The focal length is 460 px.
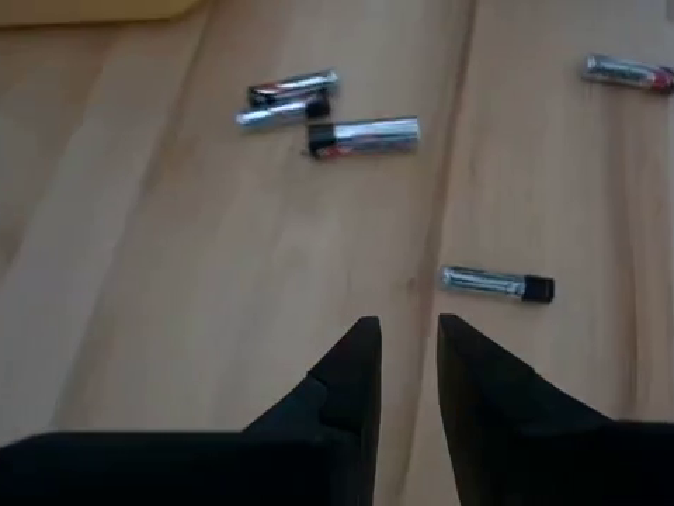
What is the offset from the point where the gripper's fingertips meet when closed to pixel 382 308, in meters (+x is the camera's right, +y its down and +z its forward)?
(0.004, 0.003, 0.075)

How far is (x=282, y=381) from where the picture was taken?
0.178 m

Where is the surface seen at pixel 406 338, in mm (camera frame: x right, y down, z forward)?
(27, 33, 179)

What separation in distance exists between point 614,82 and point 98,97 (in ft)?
0.821

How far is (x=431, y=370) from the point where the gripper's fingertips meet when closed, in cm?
7.4

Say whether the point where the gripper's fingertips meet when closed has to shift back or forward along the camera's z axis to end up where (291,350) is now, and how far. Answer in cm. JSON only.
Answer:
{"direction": "forward", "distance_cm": 7.3}

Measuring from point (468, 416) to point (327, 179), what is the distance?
0.146 metres

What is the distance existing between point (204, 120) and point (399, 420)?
0.534 feet

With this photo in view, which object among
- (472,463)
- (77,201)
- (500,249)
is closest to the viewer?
(472,463)

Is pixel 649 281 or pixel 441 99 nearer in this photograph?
pixel 649 281

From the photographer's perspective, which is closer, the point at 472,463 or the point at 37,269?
the point at 472,463

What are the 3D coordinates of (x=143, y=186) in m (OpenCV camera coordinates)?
(-0.088, -0.031, 0.214)

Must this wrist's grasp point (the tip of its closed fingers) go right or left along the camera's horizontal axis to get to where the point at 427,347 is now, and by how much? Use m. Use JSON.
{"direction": "right", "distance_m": 0.021}

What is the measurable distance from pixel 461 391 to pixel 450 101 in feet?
0.554

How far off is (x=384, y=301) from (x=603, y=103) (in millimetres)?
138

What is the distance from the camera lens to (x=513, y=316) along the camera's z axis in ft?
0.583

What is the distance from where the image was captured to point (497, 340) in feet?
0.575

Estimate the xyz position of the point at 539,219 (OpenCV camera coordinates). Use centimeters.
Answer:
(8.6, -1.4, 19.0)

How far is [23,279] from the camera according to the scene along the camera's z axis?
0.203m

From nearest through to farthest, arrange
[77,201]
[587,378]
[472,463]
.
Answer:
[472,463] < [587,378] < [77,201]

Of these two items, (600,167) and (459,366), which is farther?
(600,167)

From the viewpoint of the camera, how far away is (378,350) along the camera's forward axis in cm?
8.8

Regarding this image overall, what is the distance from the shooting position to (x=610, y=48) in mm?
216

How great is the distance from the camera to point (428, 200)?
19.8cm

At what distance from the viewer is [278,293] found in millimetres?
190

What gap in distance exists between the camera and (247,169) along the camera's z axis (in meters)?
0.212

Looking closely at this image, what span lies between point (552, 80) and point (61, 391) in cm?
25.3
